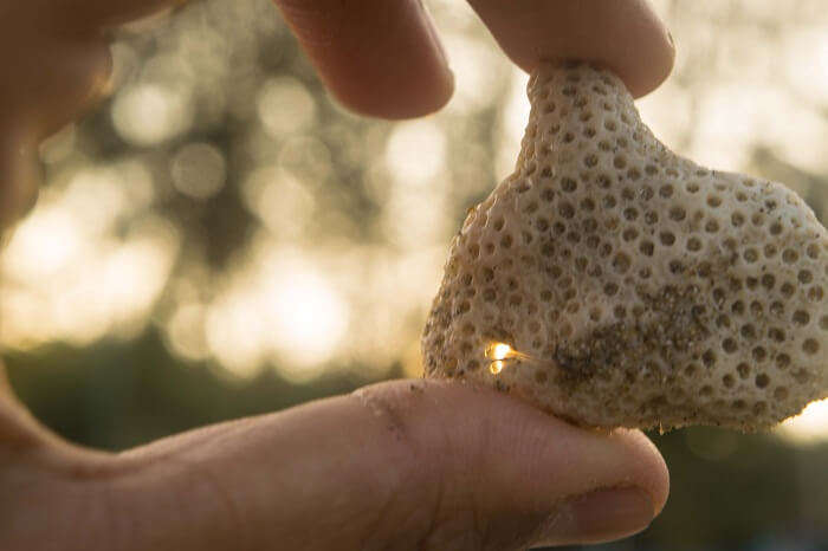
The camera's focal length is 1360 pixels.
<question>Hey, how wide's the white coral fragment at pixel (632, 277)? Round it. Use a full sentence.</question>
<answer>The white coral fragment at pixel (632, 277) is approximately 0.04 m in width.</answer>
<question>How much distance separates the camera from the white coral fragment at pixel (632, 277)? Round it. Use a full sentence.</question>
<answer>Seen from the camera, the white coral fragment at pixel (632, 277) lies at a depth of 0.16 m.</answer>
